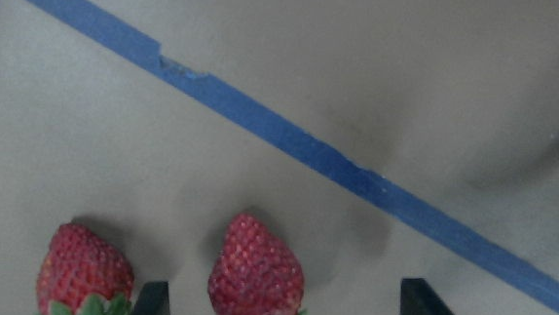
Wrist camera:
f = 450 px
| fingertip-to-strawberry at (84, 288) distance | 6.7cm |
